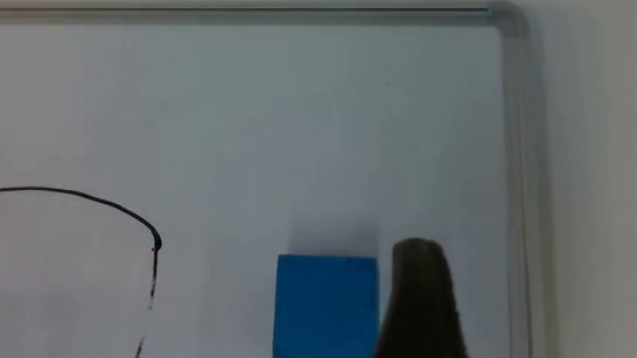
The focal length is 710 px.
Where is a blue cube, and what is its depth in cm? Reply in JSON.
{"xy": [324, 294], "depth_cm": 34.9}
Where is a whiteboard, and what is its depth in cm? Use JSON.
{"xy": [263, 139], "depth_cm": 43.5}
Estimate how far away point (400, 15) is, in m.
0.455
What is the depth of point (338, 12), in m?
0.462
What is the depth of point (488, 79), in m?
0.433
